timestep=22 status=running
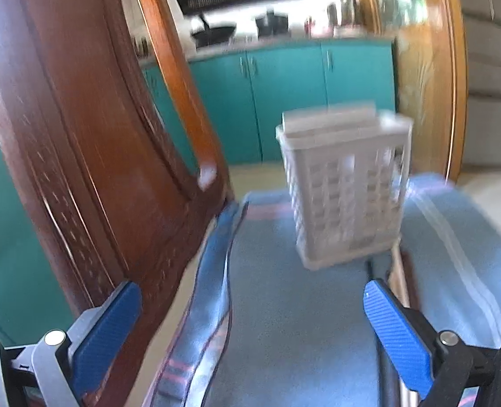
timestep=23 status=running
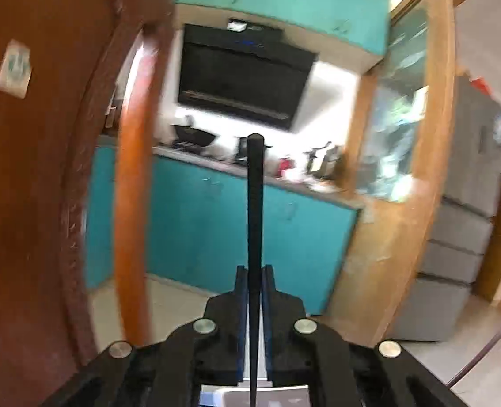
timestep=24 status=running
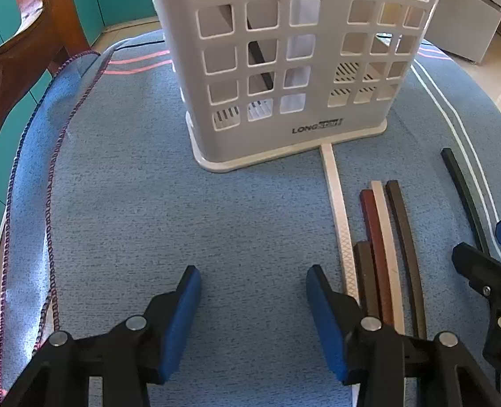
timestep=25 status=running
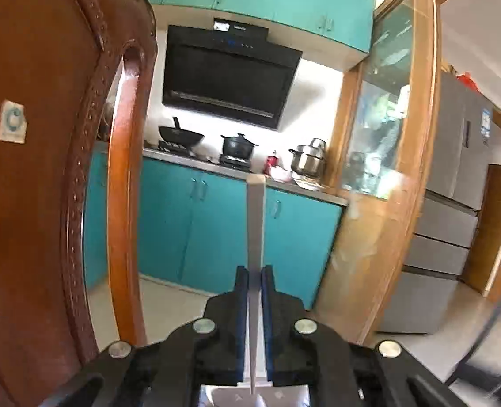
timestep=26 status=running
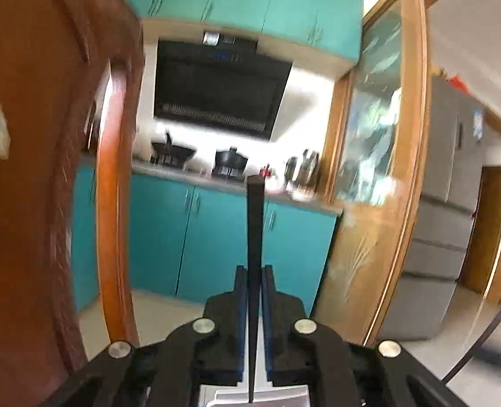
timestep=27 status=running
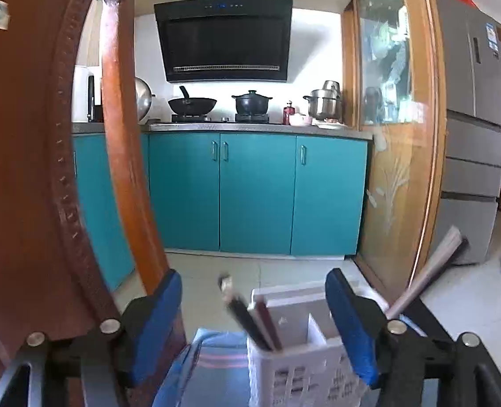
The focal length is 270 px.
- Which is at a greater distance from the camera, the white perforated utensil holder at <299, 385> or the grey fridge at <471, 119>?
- the grey fridge
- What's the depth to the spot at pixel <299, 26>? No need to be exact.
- 171 cm
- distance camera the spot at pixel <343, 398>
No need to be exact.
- 24 cm
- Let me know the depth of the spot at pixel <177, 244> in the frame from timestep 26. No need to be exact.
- 148 cm
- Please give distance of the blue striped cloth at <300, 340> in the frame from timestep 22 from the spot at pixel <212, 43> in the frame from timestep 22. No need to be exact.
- 169 cm
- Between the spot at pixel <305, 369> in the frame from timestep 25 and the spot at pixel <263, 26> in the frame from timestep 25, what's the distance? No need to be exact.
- 192 cm
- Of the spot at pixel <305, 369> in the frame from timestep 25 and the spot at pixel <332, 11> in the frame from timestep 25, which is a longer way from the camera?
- the spot at pixel <332, 11> in the frame from timestep 25
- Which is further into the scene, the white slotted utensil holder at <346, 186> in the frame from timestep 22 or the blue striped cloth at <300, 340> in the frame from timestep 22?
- the white slotted utensil holder
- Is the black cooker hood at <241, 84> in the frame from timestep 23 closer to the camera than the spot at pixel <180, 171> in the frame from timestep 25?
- no
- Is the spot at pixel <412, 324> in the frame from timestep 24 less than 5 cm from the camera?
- no
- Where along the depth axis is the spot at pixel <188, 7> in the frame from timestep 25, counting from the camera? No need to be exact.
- 140 cm
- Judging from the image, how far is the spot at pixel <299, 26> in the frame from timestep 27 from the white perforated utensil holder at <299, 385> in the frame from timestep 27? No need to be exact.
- 215 cm
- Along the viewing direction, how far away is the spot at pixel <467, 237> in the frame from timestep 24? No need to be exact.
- 13 cm
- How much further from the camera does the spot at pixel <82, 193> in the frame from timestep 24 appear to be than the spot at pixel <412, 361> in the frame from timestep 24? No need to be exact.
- 8 cm
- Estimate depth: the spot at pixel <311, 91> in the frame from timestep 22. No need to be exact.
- 139 cm
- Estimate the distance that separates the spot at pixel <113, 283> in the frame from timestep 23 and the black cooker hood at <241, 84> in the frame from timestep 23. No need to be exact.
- 147 cm
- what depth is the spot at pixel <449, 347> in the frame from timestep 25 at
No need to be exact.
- 137 cm
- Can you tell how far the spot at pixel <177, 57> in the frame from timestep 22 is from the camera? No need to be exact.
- 30 cm
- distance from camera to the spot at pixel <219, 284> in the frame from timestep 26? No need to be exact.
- 152 cm
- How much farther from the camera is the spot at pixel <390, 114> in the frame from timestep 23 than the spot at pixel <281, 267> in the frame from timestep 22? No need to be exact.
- 107 cm
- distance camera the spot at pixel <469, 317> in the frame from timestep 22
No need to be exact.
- 18 cm
